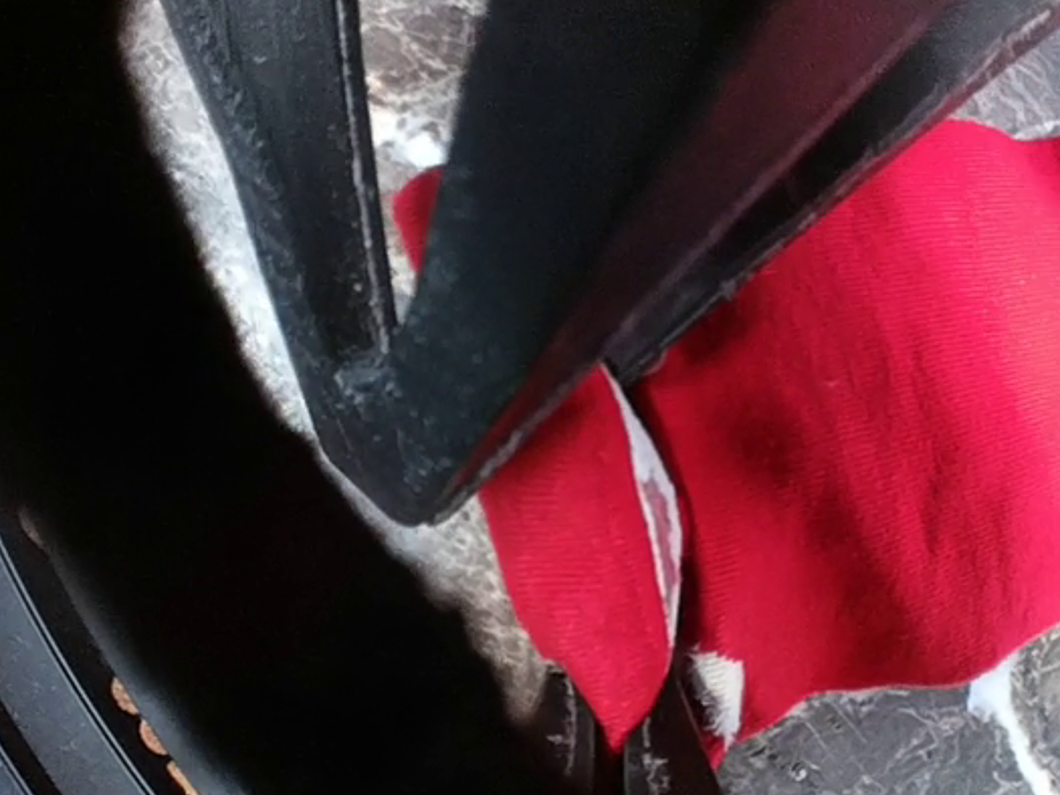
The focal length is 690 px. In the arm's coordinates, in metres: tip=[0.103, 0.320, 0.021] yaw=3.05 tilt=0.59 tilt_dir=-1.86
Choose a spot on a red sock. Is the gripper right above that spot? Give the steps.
Red sock: at (982, 390)
Where the gripper would land: (588, 642)
Offset right in the picture ≈ 0.057 m
Offset up in the picture ≈ 0.036 m
Picture right, in the arm's axes = (cos(yaw), sin(yaw)) = (cos(3.05), sin(3.05)) = (-0.996, 0.091)
Picture up, in the arm's axes = (-sin(yaw), cos(yaw)) = (-0.091, -0.996)
Move = offset right × picture right + offset up × picture up = 0.057 × (-0.996, 0.091) + 0.036 × (-0.091, -0.996) = (-0.060, -0.031) m
Target = tip + move = (0.103, 0.320) + (-0.060, -0.031) = (0.043, 0.289) m
Distance to move = √((-0.060)² + (-0.031)²) = 0.068 m
Lined up (within 0.02 m)? 0.068 ≥ 0.02, so no
